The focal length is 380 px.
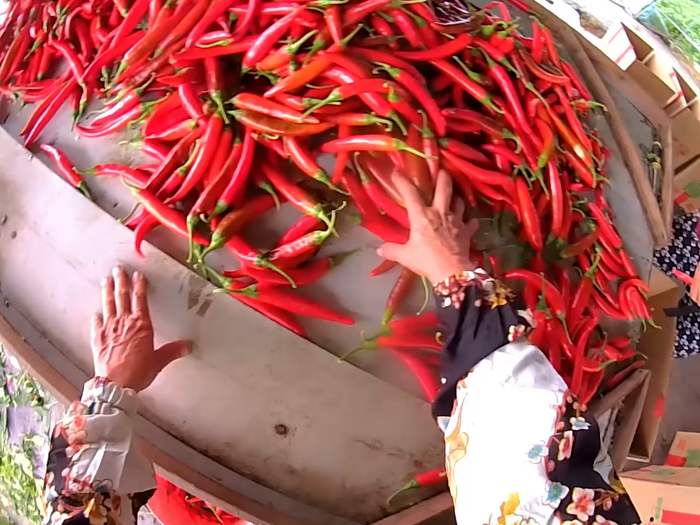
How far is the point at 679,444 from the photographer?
1.074 m

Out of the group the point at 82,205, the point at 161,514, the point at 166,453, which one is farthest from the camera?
the point at 161,514

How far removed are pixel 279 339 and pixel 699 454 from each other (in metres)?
1.866

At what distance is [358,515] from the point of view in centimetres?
39.6

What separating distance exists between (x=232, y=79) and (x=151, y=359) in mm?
374

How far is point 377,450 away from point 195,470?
22.7cm

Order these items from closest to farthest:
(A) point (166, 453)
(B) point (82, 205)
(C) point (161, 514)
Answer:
(A) point (166, 453), (B) point (82, 205), (C) point (161, 514)

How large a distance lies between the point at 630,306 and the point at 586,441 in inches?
18.63

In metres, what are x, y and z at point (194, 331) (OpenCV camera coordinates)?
(-0.186, 0.080, 0.413)

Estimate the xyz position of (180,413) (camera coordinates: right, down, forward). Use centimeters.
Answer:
(-20.3, 17.4, 38.2)

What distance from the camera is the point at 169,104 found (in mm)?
434

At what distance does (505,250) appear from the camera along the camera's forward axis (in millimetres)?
529

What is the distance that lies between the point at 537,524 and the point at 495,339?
0.585ft

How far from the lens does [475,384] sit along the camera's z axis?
0.316 metres

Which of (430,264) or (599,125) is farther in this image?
(599,125)

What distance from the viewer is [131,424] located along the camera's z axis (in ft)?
0.881

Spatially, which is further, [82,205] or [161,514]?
[161,514]

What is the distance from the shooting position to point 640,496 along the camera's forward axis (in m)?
0.851

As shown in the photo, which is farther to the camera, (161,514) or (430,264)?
(161,514)

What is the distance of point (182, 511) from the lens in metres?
0.672

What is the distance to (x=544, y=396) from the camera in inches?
10.67

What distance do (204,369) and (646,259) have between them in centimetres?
84.6

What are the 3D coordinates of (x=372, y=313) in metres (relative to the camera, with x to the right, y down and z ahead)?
(0.029, 0.065, 0.470)
